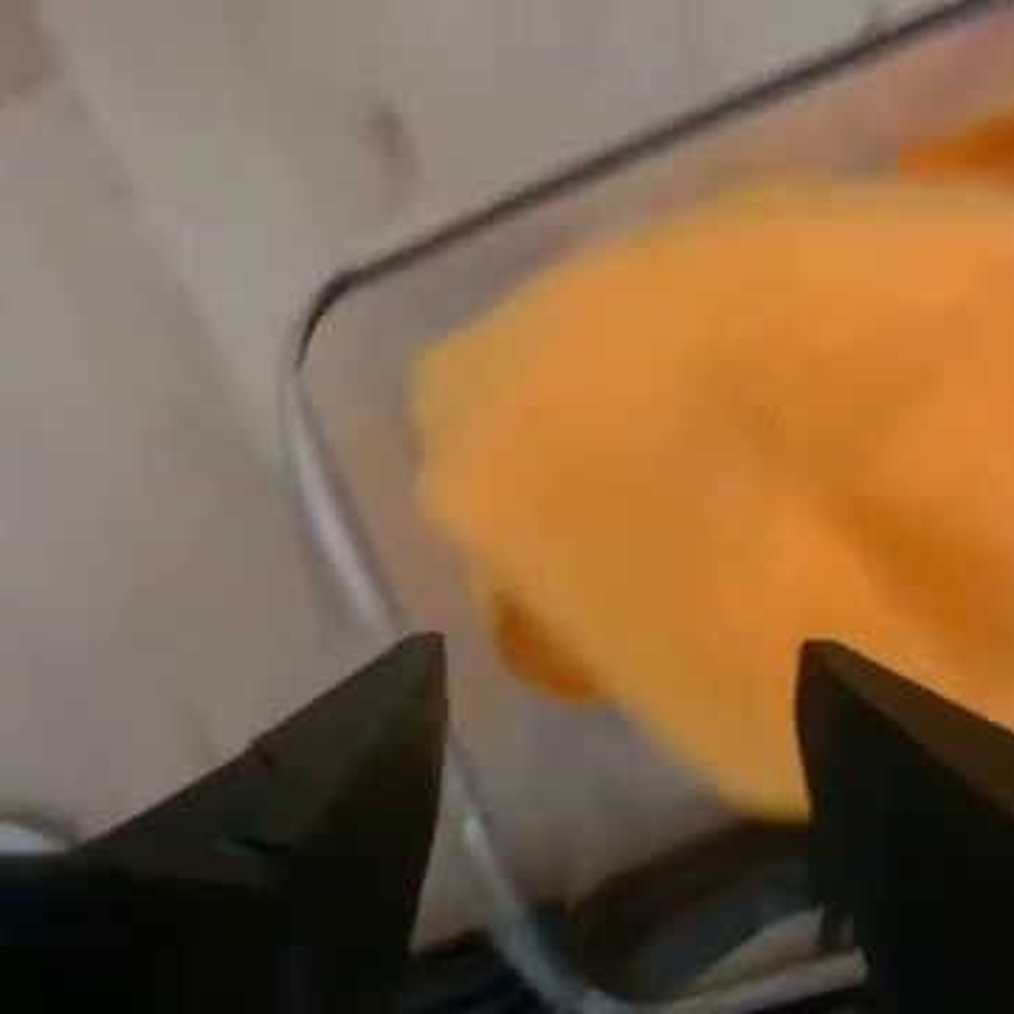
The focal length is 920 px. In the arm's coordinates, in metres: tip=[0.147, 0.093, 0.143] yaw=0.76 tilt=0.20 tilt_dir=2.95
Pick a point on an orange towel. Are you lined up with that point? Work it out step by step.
Orange towel: at (874, 449)
Spot straight below the gripper: (644, 474)
Offset right in the image ≈ 0.038 m
Offset up in the image ≈ 0.021 m
Image right, in the arm's axes = (cos(yaw), sin(yaw)) = (cos(0.76), sin(0.76)) = (0.725, 0.689)
Image up, in the arm's axes = (-sin(yaw), cos(yaw)) = (-0.689, 0.725)
Move = offset right · image right + offset up · image up = 0.038 · (0.725, 0.689) + 0.021 · (-0.689, 0.725) = (0.013, 0.041) m
Target = tip + move = (0.147, 0.093) + (0.013, 0.041) = (0.160, 0.134) m
Length of the move = √(0.013² + 0.041²) = 0.043 m
Lined up (within 0.02 m)? 0.043 ≥ 0.02, so no
